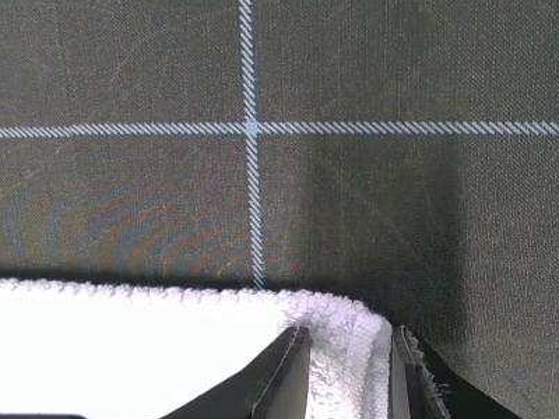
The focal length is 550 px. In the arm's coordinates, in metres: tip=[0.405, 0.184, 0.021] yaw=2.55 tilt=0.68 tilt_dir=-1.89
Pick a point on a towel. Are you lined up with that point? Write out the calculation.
Towel: at (112, 355)
Spot straight below the gripper: (348, 342)
Offset right in the picture: about -0.073 m
Offset up in the picture: about -0.009 m
Picture right, in the arm's axes = (cos(yaw), sin(yaw)) = (cos(2.55), sin(2.55)) = (-0.830, 0.558)
Picture up, in the arm's axes = (-sin(yaw), cos(yaw)) = (-0.558, -0.830)
Move = offset right * picture right + offset up * picture up = -0.073 * (-0.830, 0.558) + (-0.009) * (-0.558, -0.830) = (0.066, -0.033) m
Goal = tip + move = (0.405, 0.184) + (0.066, -0.033) = (0.471, 0.151) m
Length of the move = sqrt(0.066^2 + (-0.033)^2) = 0.074 m
Lined up (within 0.02 m)? 0.074 >= 0.02, so no
